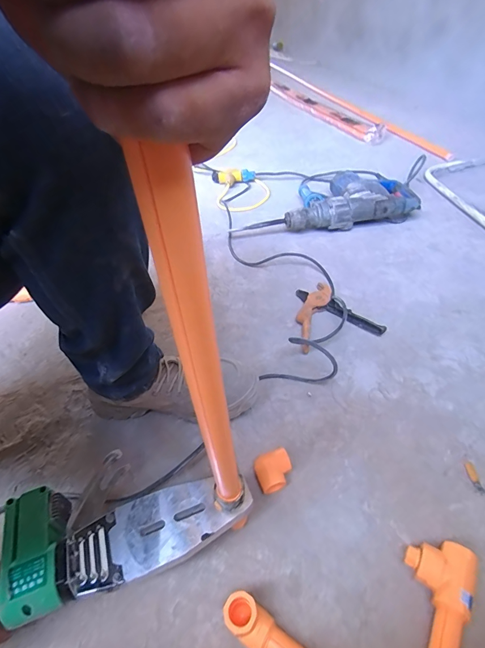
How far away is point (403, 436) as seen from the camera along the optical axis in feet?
1.724

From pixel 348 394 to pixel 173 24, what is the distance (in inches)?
22.58

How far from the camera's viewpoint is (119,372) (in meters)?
0.424

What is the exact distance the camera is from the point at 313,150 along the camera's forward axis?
1536 mm

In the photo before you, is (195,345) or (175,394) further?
(175,394)

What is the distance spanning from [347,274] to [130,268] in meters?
0.649

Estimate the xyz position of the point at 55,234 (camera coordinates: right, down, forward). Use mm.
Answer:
(-132, -63, 242)

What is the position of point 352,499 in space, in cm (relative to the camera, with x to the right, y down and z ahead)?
(15.0, 23.9, 46.8)

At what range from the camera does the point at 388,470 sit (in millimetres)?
489

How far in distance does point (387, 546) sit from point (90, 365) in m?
0.433

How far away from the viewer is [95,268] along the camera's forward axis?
281 millimetres

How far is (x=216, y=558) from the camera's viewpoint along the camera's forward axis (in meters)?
0.427

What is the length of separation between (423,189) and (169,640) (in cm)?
129.7

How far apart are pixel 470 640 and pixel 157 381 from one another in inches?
18.16

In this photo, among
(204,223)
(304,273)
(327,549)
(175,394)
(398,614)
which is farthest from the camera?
(204,223)

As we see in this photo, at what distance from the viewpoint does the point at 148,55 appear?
87 millimetres

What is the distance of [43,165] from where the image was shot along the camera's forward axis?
20.6 cm

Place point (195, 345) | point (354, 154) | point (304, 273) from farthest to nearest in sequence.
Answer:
point (354, 154), point (304, 273), point (195, 345)

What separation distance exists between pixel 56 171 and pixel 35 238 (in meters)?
0.054

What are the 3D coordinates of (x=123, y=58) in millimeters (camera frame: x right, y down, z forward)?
(-30, -67, 86)

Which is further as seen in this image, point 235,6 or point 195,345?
point 195,345

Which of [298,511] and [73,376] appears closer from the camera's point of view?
[298,511]

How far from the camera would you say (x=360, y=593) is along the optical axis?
1.281ft
